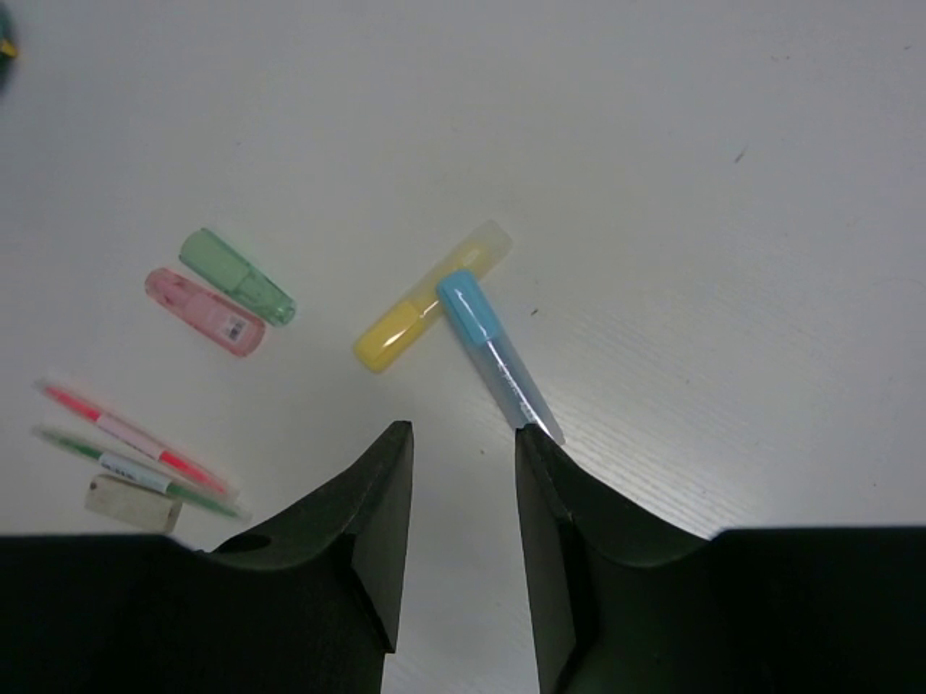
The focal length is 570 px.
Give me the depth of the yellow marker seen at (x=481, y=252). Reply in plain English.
In this image, the depth of the yellow marker seen at (x=481, y=252) is roughly 35.6 centimeters.
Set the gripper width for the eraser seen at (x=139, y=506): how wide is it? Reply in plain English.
A gripper closing on the eraser seen at (x=139, y=506) needs an opening of about 2.1 centimeters.
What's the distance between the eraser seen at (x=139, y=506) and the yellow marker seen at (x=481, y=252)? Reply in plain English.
A straight line from the eraser seen at (x=139, y=506) to the yellow marker seen at (x=481, y=252) would be 25.7 centimeters long.
